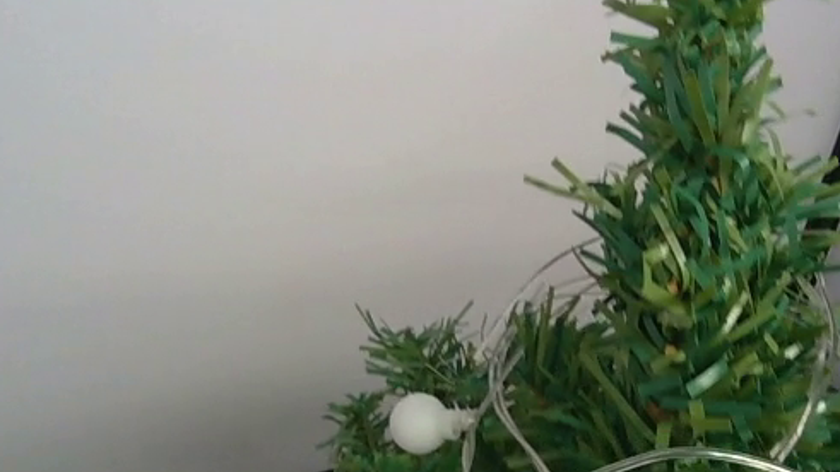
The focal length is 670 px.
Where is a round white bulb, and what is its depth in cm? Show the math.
Location: (421, 423)
Edges: (394, 410), (450, 440)
Size in pixels = sqrt((450 - 394)^2 + (440 - 410)^2) = 64 px
Real size: about 1.6 cm
Depth = focal length * real size / size in pixels = 670 * 1.6 / 64 = 16.8 cm
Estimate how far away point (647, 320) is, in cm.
12.6
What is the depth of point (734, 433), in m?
0.122
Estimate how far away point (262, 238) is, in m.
0.497
